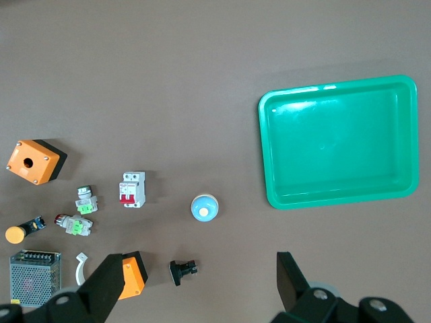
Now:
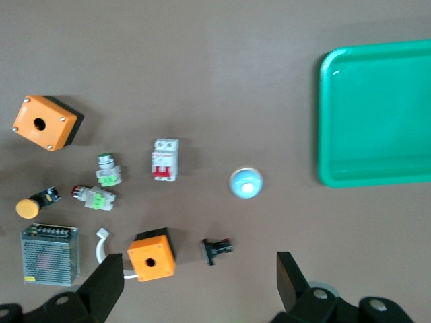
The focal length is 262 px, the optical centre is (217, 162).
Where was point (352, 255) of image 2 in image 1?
[310, 274]
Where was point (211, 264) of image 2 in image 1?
[177, 284]
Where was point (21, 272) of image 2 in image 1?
[8, 295]
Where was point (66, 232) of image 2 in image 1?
[49, 257]
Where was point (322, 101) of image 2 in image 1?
[262, 135]
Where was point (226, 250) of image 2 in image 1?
[191, 271]
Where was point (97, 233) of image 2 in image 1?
[77, 257]
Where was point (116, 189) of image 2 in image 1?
[94, 217]
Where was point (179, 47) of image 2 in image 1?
[143, 97]
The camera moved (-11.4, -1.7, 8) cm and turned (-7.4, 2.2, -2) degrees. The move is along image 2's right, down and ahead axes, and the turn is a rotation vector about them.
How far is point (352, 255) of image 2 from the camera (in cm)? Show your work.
In image 1: (310, 274)
Lens distortion: small
Without the rotation = (310, 274) rotated by (7.4, -2.2, 2) degrees = (292, 238)
Disparity in x = 292 - 352 = -60 px
Pixels from centre = 292 - 217 = 75 px
Depth = (focal length * move right - pixels from centre * move ahead) / disparity = (262 * (-11.4) - 75 * 8) / (-60) = (-2986.8 - 600) / (-60) = -3586.8 / (-60) = 59.8 cm
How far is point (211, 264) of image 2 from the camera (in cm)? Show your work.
In image 1: (177, 284)
Lens distortion: small
Without the rotation = (177, 284) rotated by (7.4, -2.2, 2) degrees = (165, 244)
Disparity in x = 165 - 211 = -46 px
Pixels from centre = 165 - 217 = -52 px
Depth = (focal length * move right - pixels from centre * move ahead) / disparity = (262 * (-11.4) - (-52) * 8) / (-46) = (-2986.8 - (-416)) / (-46) = -2570.8 / (-46) = 55.9 cm
